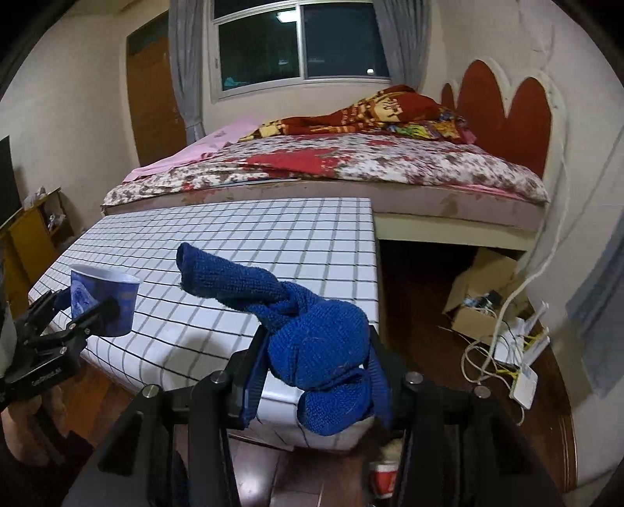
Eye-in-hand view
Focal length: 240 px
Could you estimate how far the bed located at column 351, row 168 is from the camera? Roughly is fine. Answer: about 63 centimeters
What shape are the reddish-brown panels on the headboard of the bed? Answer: Rounded, heart-like lobes
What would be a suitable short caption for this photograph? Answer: Gripper holding blue fabric in a bedroom
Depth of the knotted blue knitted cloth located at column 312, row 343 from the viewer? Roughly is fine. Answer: about 9 centimeters
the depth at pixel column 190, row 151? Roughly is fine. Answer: about 117 centimeters
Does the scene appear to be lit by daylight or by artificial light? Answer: Artificial light
